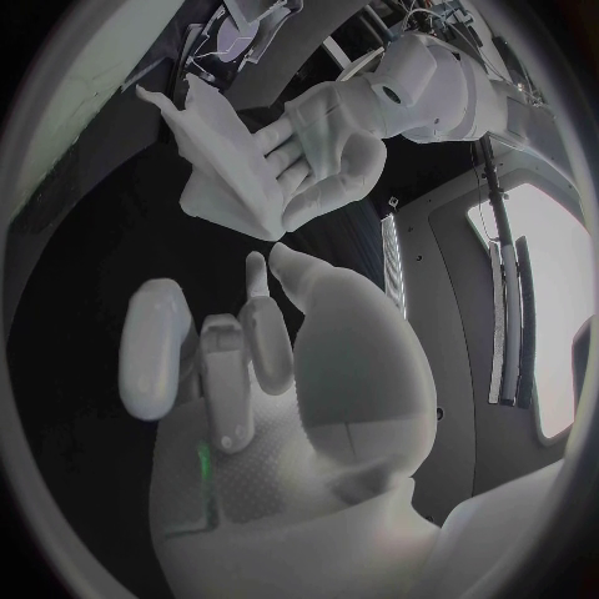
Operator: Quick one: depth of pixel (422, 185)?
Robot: The z-distance from the camera to pixel (422, 185) is 1.8 meters.
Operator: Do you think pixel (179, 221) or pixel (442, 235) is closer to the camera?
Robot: Between pixel (442, 235) and pixel (179, 221), the nearer to the camera turns out to be pixel (179, 221).
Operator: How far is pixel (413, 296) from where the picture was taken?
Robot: The depth of pixel (413, 296) is 1.5 meters.
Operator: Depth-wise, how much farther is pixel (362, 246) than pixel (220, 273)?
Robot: The front-to-back separation from pixel (220, 273) back to pixel (362, 246) is 1.0 meters.
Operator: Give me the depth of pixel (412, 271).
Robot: Pixel (412, 271) is at a depth of 1.6 meters.
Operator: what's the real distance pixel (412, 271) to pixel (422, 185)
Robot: As the crow flies, pixel (412, 271) to pixel (422, 185) is 1.2 meters.
